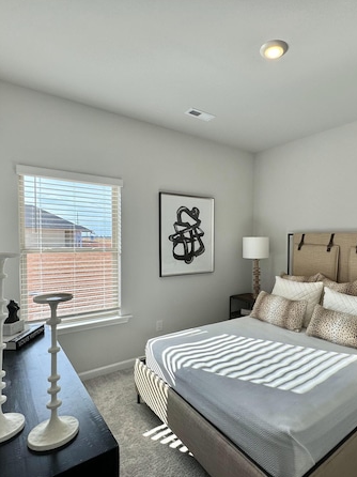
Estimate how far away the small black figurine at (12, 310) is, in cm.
195.3
